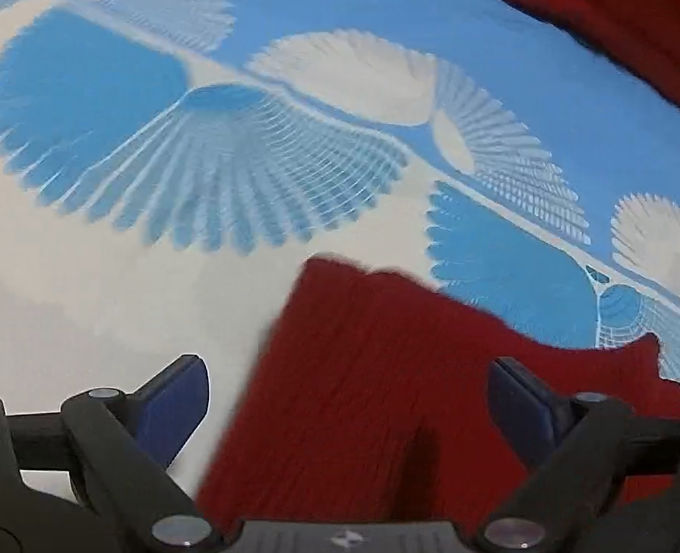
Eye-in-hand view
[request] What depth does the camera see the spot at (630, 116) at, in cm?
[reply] Around 58.2 cm
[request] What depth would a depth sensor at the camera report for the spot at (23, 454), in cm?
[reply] Around 8.9 cm
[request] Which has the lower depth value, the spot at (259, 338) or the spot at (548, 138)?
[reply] The spot at (259, 338)
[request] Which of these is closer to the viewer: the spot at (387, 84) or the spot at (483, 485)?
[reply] The spot at (483, 485)
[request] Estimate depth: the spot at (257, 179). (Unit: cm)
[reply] Around 30.9 cm
